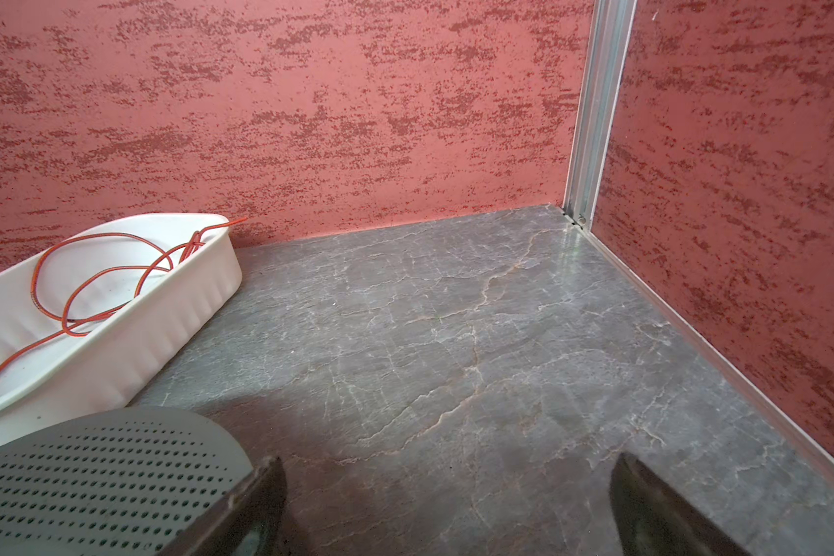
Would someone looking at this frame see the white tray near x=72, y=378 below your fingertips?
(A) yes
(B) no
(B)
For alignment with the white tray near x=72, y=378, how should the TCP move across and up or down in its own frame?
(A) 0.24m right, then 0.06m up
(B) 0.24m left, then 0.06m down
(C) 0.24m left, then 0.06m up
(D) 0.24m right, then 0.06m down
(B)
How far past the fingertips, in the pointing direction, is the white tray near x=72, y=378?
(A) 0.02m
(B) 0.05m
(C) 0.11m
(C)
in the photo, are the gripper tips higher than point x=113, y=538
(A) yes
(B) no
(A)
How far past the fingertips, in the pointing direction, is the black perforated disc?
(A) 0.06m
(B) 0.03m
(B)
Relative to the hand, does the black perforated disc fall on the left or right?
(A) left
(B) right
(A)
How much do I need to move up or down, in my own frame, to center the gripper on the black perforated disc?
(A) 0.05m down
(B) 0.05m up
(A)
